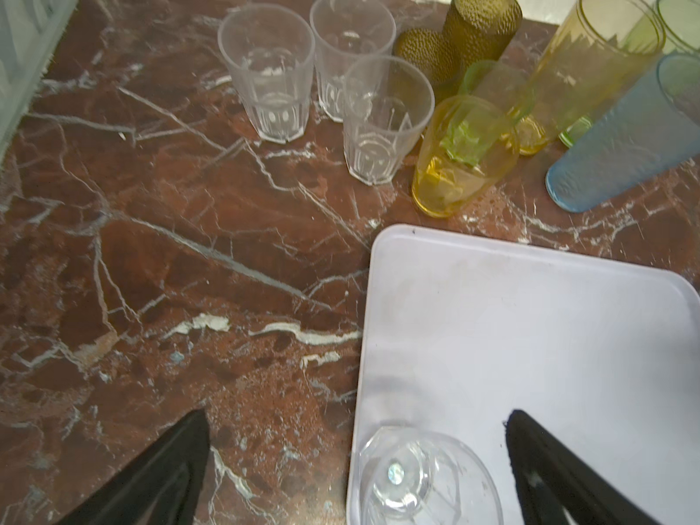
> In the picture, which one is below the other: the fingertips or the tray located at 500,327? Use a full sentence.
In the picture, the fingertips are below the tray located at 500,327.
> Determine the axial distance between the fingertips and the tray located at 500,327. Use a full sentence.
Looking down the gripper's axis, the fingertips are behind the tray located at 500,327 by 18.0 cm.
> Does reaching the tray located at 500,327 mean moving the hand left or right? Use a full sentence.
With the gripper as reference, the tray located at 500,327 sits to the right.
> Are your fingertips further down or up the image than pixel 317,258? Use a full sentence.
The fingertips are further down in the image.
